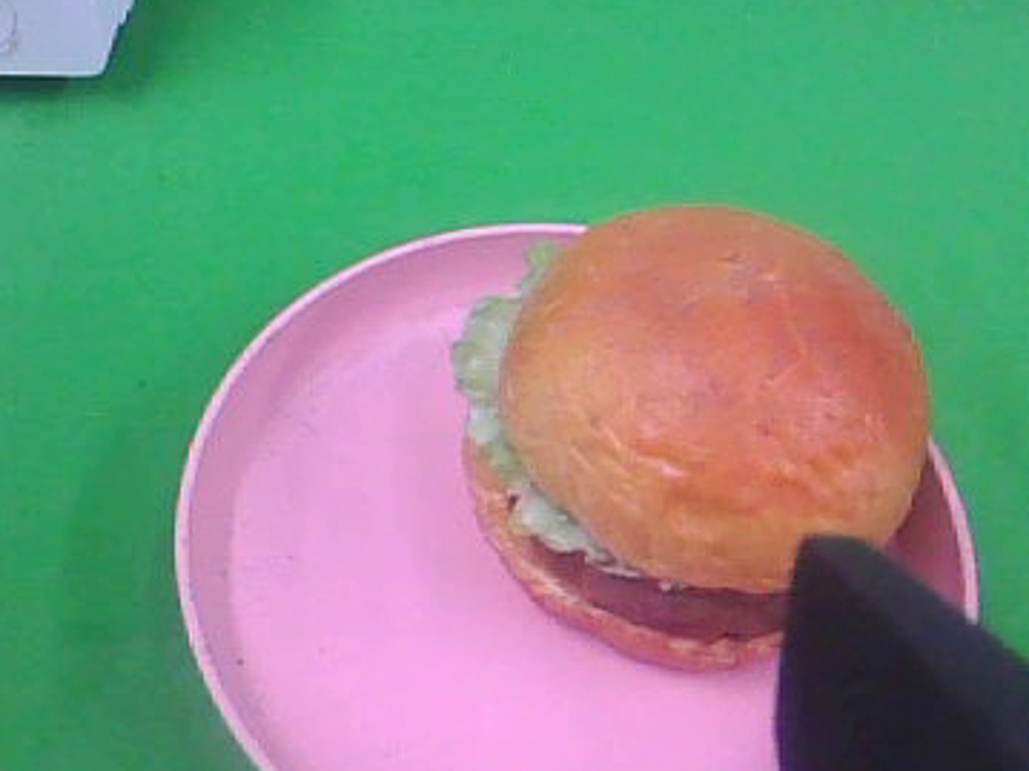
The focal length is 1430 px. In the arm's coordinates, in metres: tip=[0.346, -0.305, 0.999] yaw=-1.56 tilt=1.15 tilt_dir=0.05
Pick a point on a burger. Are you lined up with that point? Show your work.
Burger: pixel (703, 428)
Going straight down, the gripper lands: below the image
Gap right in the image ≈ 0.063 m
Gap up in the image ≈ 0.132 m
Image right, in the arm's axes = (cos(yaw), sin(yaw)) = (cos(-1.56), sin(-1.56)) = (0.011, -1.000)
Image up, in the arm's axes = (-sin(yaw), cos(yaw)) = (1.000, 0.011)
Move = gap right × image right + gap up × image up = 0.063 × (0.011, -1.000) + 0.132 × (1.000, 0.011) = (0.133, -0.062) m
Target = tip + move = (0.346, -0.305) + (0.133, -0.062) = (0.479, -0.367) m
Length of the move = √(0.133² + (-0.062)²) = 0.147 m
Lined up (within 0.02 m)? 0.147 ≥ 0.02, so no
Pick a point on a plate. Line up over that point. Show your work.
Plate: pixel (331, 620)
Going straight down, the gripper lands: below the image
Gap right in the image ≈ -0.026 m
Gap up in the image ≈ 0.135 m
Image right, in the arm's axes = (cos(yaw), sin(yaw)) = (cos(-1.56), sin(-1.56)) = (0.011, -1.000)
Image up, in the arm's axes = (-sin(yaw), cos(yaw)) = (1.000, 0.011)
Move = gap right × image right + gap up × image up = -0.026 × (0.011, -1.000) + 0.135 × (1.000, 0.011) = (0.135, 0.027) m
Target = tip + move = (0.346, -0.305) + (0.135, 0.027) = (0.481, -0.278) m
Length of the move = √(0.135² + 0.027²) = 0.138 m
Lined up already (within 0.02 m)? 0.138 ≥ 0.02, so no
